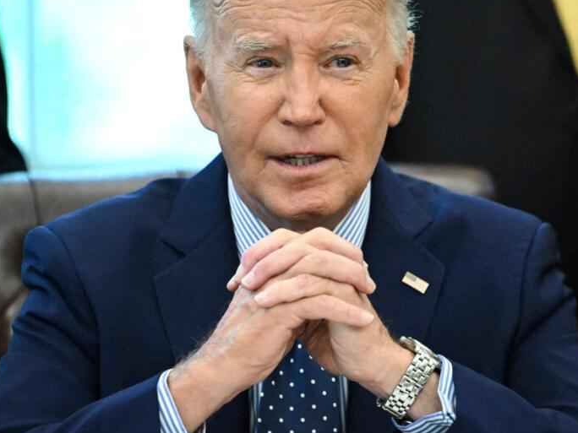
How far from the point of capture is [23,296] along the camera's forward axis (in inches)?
180

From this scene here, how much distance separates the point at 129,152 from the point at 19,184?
9.45ft

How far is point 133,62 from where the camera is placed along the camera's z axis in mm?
7460

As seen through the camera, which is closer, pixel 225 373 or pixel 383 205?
pixel 225 373

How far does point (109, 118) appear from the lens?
751 centimetres

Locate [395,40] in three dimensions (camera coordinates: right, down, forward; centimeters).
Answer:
(16, -27, 414)

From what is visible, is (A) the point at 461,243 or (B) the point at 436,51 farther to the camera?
(B) the point at 436,51

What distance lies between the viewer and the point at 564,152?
19.6ft

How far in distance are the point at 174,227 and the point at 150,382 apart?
0.65 metres

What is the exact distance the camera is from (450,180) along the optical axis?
4.90 meters

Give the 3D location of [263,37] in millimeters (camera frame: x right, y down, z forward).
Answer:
(-37, -255, 3886)

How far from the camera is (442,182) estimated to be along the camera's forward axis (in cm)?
489

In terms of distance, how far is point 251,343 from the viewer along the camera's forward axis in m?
3.62

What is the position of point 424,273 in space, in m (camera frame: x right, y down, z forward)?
(0.21, 0.09, 4.23)

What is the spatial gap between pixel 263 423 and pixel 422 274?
0.41 meters

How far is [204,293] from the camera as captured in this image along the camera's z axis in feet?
13.6

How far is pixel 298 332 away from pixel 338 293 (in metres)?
0.13

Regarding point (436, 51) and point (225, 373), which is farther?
point (436, 51)

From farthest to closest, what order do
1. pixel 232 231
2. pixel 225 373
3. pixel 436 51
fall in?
pixel 436 51 > pixel 232 231 > pixel 225 373

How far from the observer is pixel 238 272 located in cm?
373

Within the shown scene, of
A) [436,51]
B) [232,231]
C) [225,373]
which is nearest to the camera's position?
[225,373]

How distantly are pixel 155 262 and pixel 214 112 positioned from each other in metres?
0.28

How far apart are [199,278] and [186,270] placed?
3 centimetres
